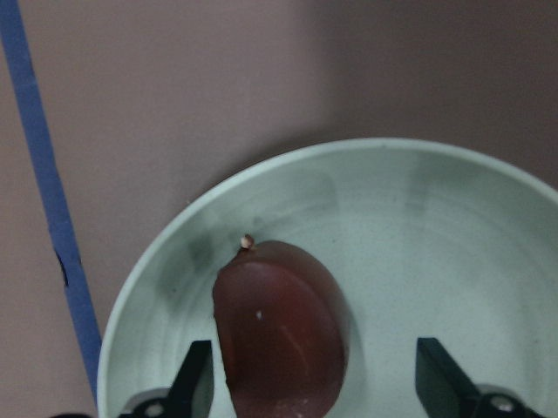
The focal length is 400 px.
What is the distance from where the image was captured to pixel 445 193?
143 mm

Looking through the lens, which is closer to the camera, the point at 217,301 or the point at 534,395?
the point at 217,301

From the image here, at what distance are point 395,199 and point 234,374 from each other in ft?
0.270

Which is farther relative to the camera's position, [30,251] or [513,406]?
[30,251]

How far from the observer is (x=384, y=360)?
16.4 centimetres

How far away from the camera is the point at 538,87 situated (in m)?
0.146

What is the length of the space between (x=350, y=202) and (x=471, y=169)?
0.042 meters

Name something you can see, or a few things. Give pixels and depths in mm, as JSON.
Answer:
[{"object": "dark reddish-brown bun", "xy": [279, 335], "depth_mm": 123}]

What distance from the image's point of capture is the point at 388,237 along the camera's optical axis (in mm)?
154

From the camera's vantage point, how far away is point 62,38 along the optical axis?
0.150 m

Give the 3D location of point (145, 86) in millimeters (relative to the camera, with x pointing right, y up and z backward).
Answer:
(-52, 46, -152)

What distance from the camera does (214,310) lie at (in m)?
0.128

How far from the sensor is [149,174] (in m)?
0.157

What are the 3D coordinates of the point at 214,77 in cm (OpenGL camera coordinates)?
(-2.5, 4.9, -15.0)

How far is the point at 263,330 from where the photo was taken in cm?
12.3

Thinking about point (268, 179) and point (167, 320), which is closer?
point (268, 179)

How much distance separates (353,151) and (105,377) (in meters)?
0.118

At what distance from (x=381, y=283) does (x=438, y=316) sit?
0.088 ft
